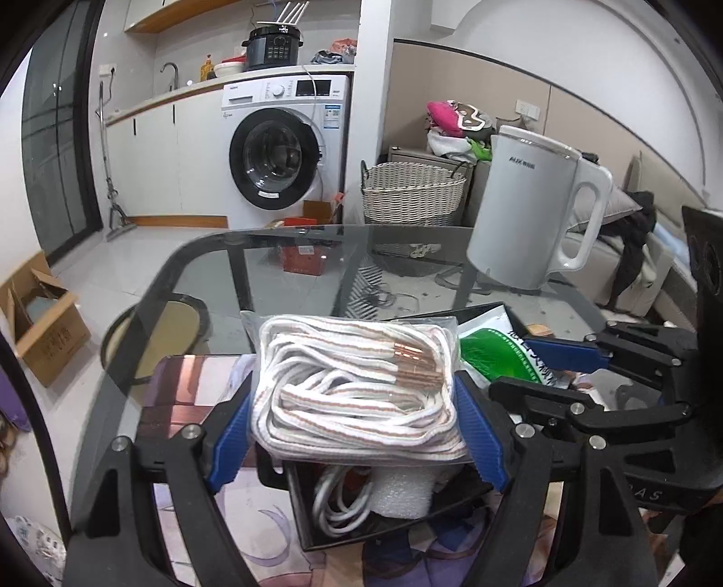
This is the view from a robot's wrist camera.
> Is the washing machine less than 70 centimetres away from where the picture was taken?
nope
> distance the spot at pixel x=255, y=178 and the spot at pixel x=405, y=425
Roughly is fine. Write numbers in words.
one hundred thirty-two centimetres
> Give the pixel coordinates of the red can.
red can not visible
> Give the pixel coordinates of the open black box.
x=316, y=519
